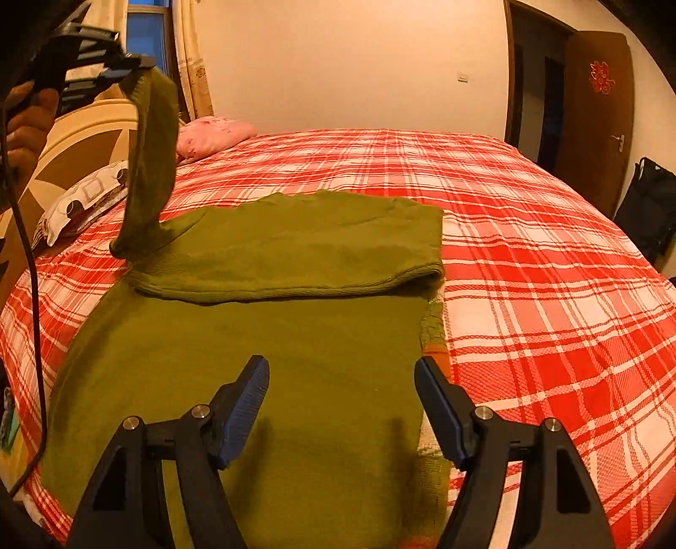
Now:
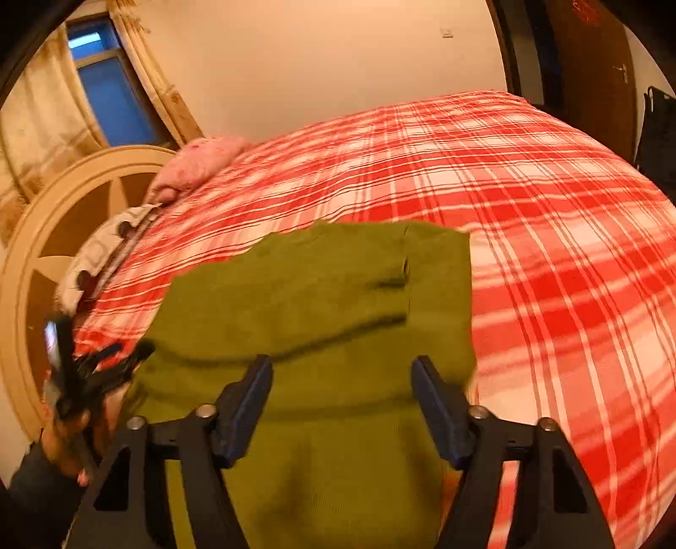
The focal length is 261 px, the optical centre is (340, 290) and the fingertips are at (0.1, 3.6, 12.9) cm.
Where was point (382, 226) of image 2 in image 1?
[375, 197]
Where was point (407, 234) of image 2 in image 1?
[395, 203]
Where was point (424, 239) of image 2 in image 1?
[408, 207]
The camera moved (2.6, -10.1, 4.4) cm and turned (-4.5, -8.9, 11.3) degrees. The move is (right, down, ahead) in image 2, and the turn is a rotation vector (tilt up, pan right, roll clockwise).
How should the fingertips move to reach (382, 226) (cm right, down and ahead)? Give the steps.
In image 1: (375, 197)
Lens distortion: too large to triangulate
Depth by eye ≈ 29.4 cm
Right of the camera ≈ 5.0 cm
Down from the camera ≈ -7.5 cm
Offset = (right, down, depth) − fingertips = (5.0, -7.5, 29.4) − (0.1, 3.6, 12.9) = (4.9, -11.1, 16.5) cm
If I closed now, would that point be between the fingertips? no
